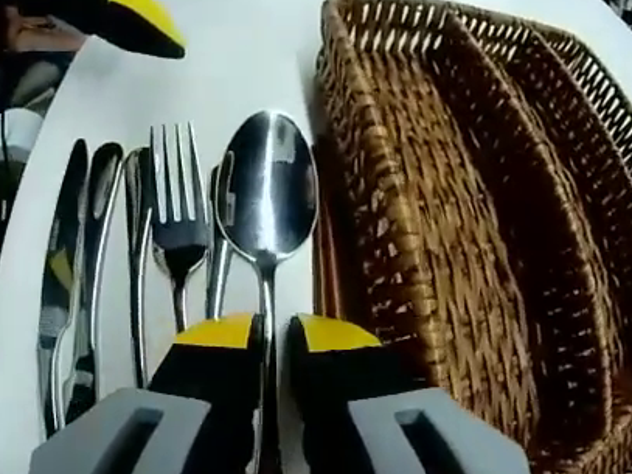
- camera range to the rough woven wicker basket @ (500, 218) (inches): 6.0
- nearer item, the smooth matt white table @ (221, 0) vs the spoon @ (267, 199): spoon
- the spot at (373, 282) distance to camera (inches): 4.7
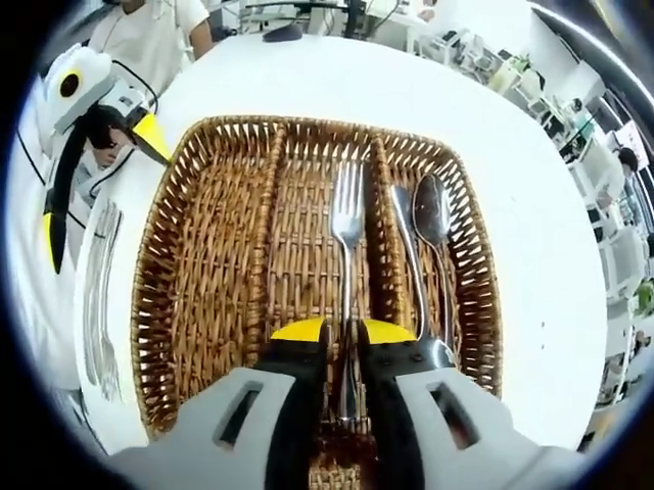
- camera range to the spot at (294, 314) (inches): 5.4
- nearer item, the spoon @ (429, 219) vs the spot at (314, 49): spoon @ (429, 219)
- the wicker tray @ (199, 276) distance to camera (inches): 5.4
